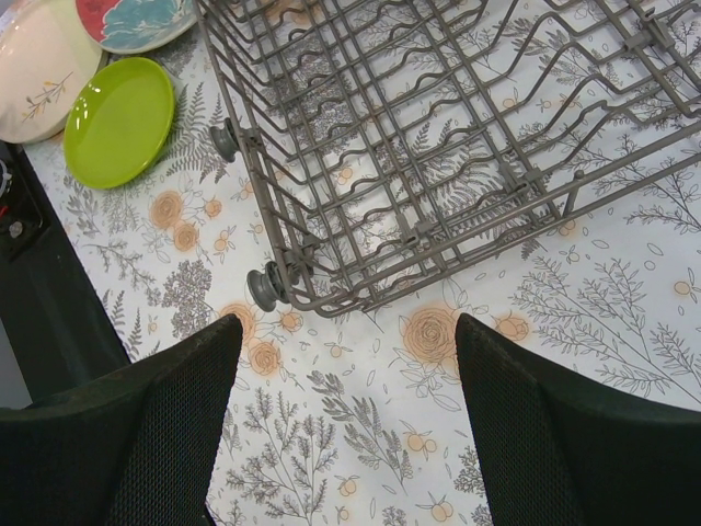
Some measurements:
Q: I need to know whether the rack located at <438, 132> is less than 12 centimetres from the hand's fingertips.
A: no
